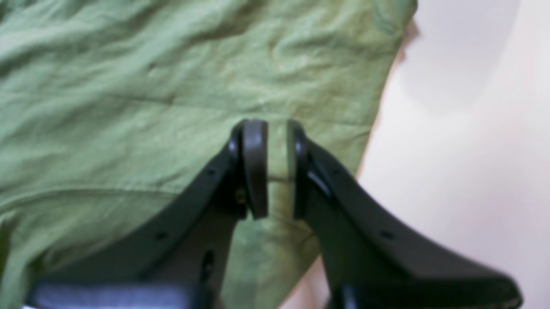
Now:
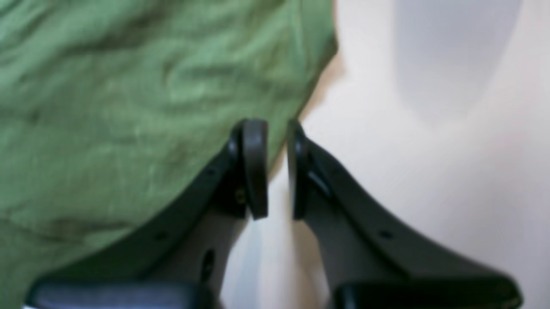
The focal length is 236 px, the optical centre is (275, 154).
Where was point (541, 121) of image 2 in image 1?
[541, 115]
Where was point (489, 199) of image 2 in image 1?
[493, 188]
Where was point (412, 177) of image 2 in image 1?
[420, 167]
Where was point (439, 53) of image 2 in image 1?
[444, 49]
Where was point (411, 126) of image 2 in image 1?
[418, 118]
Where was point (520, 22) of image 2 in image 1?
[520, 20]
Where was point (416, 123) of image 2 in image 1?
[422, 115]
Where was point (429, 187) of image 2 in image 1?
[436, 176]
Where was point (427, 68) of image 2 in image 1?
[433, 63]
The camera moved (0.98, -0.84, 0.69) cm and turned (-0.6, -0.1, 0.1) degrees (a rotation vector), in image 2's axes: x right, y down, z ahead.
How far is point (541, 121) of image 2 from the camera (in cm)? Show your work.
Same point in image 1: (541, 115)
Lens distortion: too large to triangulate
Depth by eye: about 17.4 cm
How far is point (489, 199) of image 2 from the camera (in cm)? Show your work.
Same point in image 1: (493, 188)
Lens distortion: small
Corrected for the turn = (493, 188) rotated by (0.6, 0.1, -0.1) degrees = (494, 185)
Parallax in y = 185 - 199 = -14 px
Pixels from centre = 185 - 154 = 31 px
Depth = (focal length * move down - pixels from centre * move ahead) / parallax = (236 * (-0.84) - 31 * 0.69) / (-14) = (-198.24 - 21.39) / (-14) = -219.63 / (-14) = 15.7 cm
